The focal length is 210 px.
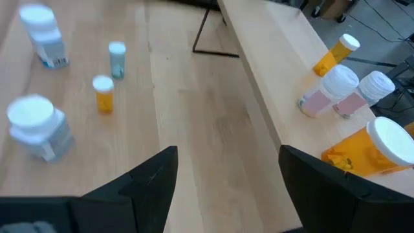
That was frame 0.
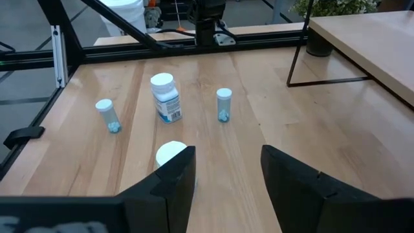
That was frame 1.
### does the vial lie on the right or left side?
Left.

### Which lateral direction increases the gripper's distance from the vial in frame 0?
Left.

